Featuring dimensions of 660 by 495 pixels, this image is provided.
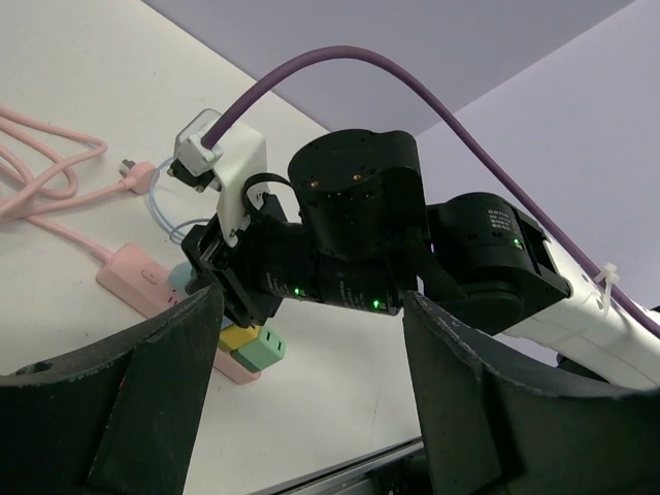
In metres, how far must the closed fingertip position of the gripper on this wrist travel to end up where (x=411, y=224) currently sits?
0.099

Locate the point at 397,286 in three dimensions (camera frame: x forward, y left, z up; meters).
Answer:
(0.252, -0.043, -0.022)

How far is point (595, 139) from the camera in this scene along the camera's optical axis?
0.817 meters

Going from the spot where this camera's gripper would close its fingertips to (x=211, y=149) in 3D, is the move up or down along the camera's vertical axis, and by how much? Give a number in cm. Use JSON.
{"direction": "up", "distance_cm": 7.9}

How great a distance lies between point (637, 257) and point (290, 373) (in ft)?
2.202

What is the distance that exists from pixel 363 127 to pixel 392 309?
821mm

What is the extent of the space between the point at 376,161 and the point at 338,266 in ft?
0.266

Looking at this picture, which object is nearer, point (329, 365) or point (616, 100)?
point (329, 365)

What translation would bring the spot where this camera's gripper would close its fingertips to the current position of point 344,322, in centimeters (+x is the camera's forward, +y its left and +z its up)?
(54.2, -3.4, -10.6)

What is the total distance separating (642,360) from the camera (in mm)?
298

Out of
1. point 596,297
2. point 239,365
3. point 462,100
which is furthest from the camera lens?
point 462,100

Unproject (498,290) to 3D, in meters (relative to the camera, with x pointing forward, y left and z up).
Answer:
(0.227, -0.096, -0.023)

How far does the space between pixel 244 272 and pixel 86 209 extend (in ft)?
0.733

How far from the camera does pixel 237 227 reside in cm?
28.1

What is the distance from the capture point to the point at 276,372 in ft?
1.708

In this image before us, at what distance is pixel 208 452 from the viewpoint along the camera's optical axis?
15.90 inches

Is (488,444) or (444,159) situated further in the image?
(444,159)

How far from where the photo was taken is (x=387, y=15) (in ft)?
2.391

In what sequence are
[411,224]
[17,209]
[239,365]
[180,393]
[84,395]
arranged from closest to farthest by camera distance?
[84,395] → [180,393] → [411,224] → [17,209] → [239,365]

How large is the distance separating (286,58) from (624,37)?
0.692 metres

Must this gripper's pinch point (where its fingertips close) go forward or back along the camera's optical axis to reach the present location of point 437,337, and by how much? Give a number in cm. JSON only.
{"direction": "back", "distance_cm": 4.7}

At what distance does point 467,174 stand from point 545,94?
0.237 m

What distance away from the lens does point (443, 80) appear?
91.0 centimetres

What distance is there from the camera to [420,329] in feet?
0.404

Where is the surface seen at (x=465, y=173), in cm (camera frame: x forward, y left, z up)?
(98.1, -33.4, 18.6)

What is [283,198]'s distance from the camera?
0.697 metres

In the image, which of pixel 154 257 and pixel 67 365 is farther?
pixel 154 257
